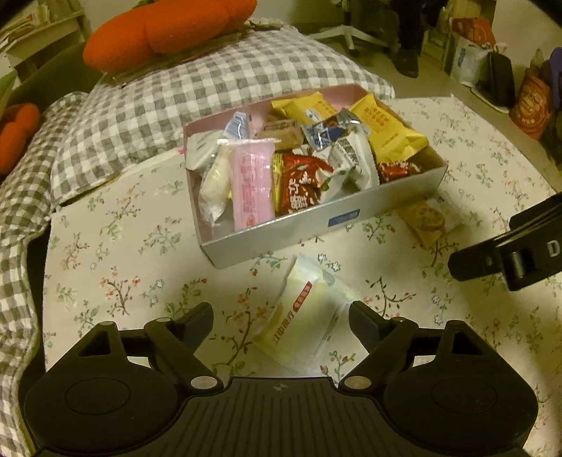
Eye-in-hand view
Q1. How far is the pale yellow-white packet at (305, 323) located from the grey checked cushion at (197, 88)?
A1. My estimate is 33.6 centimeters.

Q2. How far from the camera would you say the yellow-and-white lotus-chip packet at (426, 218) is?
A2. Roughly 23.2 centimeters.

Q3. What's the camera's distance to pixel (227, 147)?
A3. I'd estimate 21.8 centimeters.

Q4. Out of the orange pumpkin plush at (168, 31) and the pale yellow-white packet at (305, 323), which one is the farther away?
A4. Looks like the orange pumpkin plush.

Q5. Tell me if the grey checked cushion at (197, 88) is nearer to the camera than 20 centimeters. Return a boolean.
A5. false

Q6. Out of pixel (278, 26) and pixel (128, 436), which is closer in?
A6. The nearer one is pixel (128, 436).

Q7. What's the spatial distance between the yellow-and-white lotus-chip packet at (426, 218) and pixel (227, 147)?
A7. roughly 20.1 centimeters

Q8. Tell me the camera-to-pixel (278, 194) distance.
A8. Roughly 22.4 centimeters.

